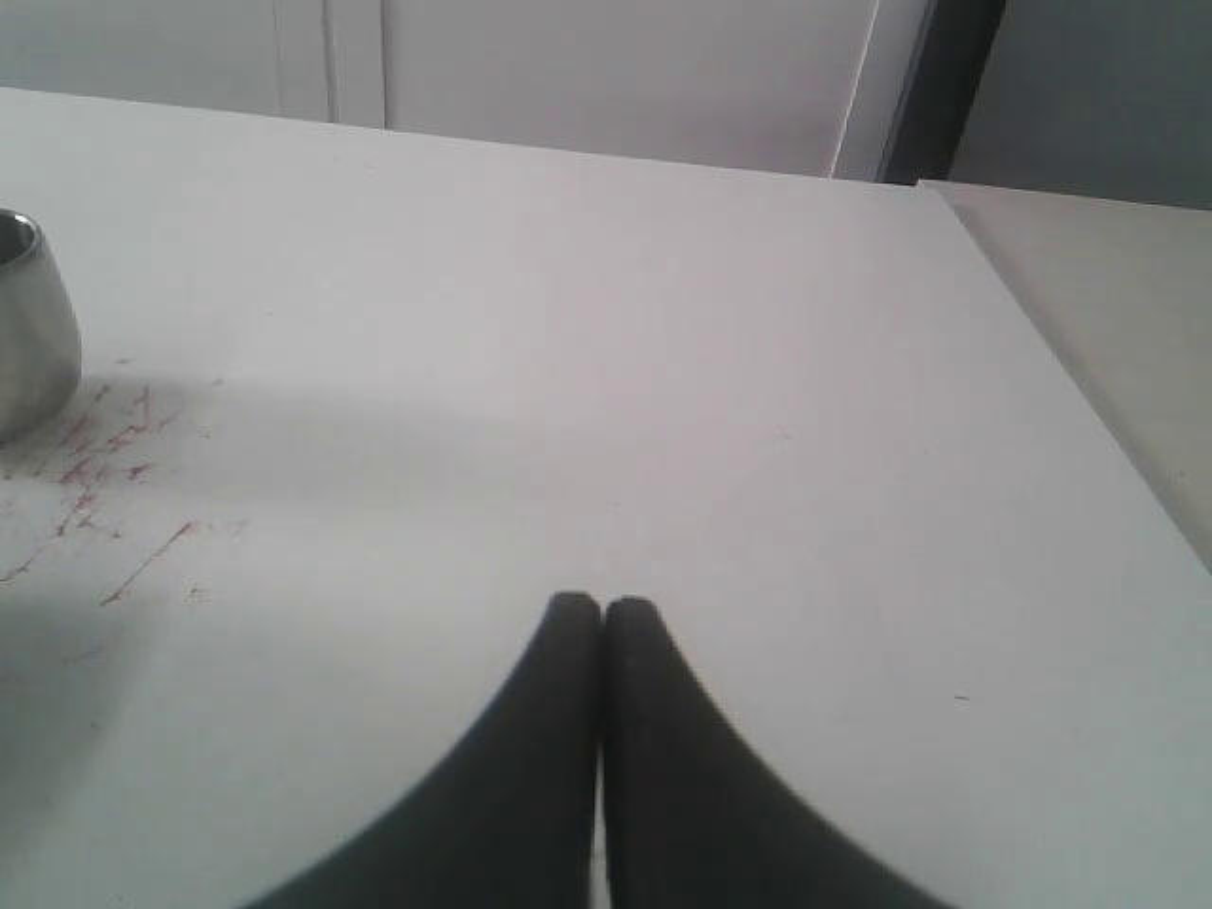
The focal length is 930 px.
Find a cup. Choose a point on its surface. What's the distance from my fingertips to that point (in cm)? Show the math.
Where the fingertips would meet: pixel (599, 661), depth ≈ 12.0 cm
Cup: pixel (29, 322), depth ≈ 36.6 cm
Ahead = object depth - fingertip depth = 36.6 - 12.0 = 24.6 cm
Right of the fingertips ≈ -22.2 cm
Down from the fingertips ≈ -6.7 cm
Total distance = √(ahead² + right² + down²) = √(24.6² + (-22.2)² + (-6.7)²) = 33.8 cm
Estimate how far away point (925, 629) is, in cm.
36.6
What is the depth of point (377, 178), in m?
0.658
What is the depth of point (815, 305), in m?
0.578
